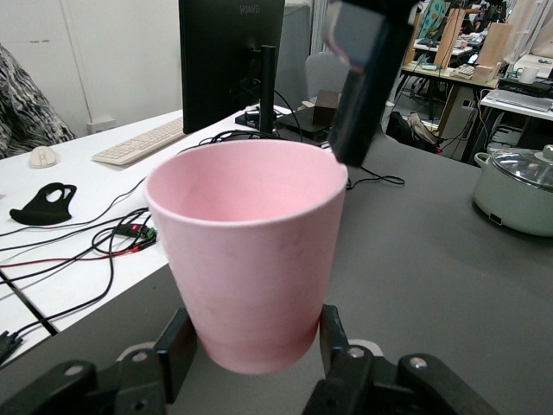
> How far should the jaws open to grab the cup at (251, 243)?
about 0.057 metres
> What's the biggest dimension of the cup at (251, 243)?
about 0.097 metres
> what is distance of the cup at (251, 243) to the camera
about 0.091 metres
